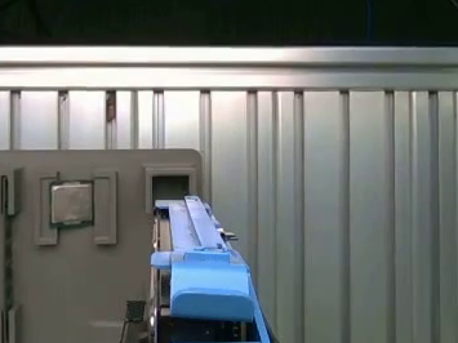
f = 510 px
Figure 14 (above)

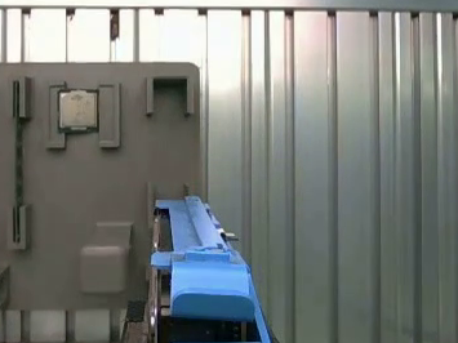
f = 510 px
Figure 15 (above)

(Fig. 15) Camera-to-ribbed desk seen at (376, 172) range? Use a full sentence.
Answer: Measured from the camera, the ribbed desk seen at (376, 172) is 0.492 m away.
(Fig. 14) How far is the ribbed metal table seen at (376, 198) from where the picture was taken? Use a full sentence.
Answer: The ribbed metal table seen at (376, 198) sits 0.462 m from the camera.
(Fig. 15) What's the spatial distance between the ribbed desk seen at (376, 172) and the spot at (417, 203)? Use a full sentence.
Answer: The distance of the ribbed desk seen at (376, 172) from the spot at (417, 203) is about 0.049 m.
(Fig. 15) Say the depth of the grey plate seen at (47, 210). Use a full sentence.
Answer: The estimated depth of the grey plate seen at (47, 210) from the camera is 0.437 m.
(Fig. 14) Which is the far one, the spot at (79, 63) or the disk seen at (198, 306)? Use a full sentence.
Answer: Checking the spot at (79, 63) against the disk seen at (198, 306), the farther from the camera turns out to be the spot at (79, 63).
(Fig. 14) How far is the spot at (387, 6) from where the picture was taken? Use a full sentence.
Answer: The distance from the camera to the spot at (387, 6) is 1.330 m.
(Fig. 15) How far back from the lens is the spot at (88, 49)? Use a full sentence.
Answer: Seen from the camera, the spot at (88, 49) lies at a depth of 0.442 m.
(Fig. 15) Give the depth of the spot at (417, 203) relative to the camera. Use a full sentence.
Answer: The camera sees the spot at (417, 203) at a depth of 0.500 m.
